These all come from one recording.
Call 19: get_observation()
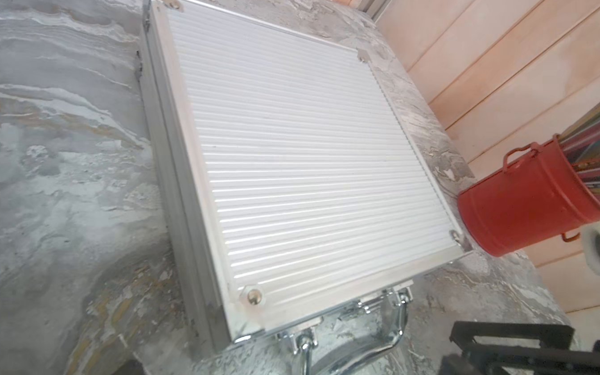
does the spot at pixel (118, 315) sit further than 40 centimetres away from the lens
no

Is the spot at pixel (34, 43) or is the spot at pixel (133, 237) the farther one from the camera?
spot at pixel (34, 43)

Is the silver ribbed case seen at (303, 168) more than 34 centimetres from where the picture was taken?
no

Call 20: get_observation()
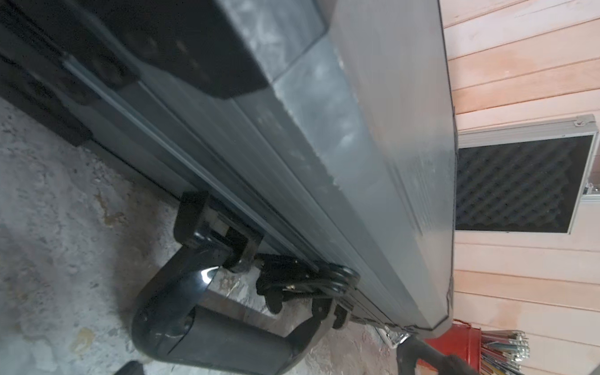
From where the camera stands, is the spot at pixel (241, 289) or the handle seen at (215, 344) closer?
handle seen at (215, 344)

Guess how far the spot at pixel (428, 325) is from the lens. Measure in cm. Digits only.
21.0

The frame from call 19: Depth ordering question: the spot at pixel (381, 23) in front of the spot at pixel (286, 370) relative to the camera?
no

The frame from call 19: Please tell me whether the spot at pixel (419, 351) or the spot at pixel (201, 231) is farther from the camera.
spot at pixel (419, 351)

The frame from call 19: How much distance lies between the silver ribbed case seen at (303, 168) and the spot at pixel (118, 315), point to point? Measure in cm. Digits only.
12.4

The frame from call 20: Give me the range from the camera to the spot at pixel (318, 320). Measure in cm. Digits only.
19.7

